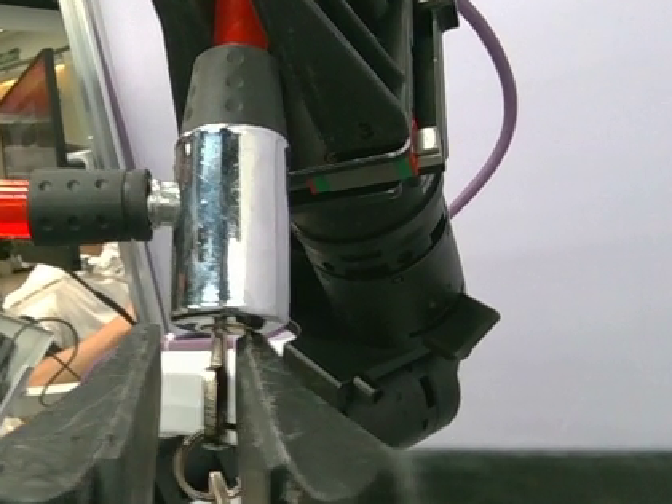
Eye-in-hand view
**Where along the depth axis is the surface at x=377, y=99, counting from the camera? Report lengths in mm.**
171mm or so.

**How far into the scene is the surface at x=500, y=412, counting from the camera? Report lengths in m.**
About 0.702m.

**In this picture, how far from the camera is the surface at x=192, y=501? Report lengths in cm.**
48.4cm, roughly.

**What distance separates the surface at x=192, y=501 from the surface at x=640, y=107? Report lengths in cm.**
That's roughly 46.9cm.

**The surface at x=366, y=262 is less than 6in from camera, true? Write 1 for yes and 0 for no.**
0

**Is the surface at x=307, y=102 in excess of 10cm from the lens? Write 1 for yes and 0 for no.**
1

